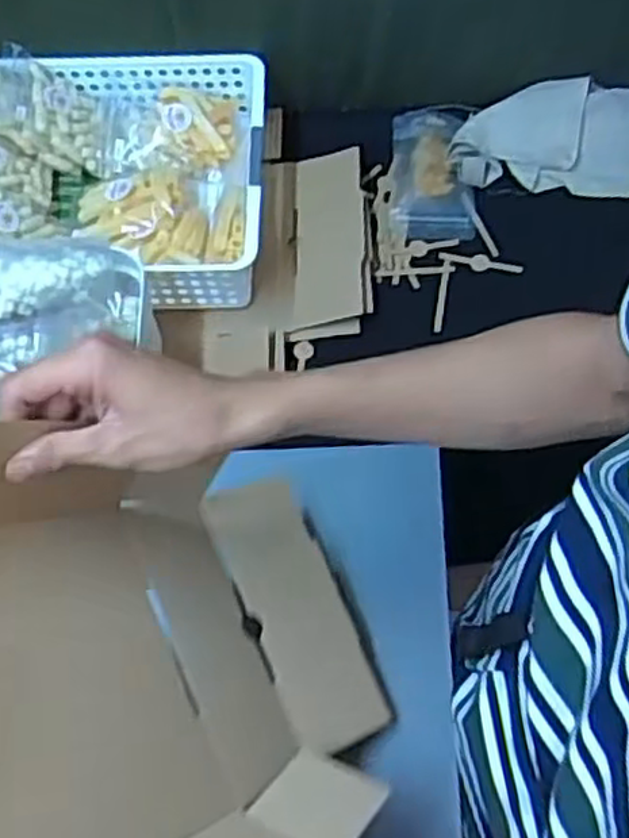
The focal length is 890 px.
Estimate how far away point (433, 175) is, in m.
0.942
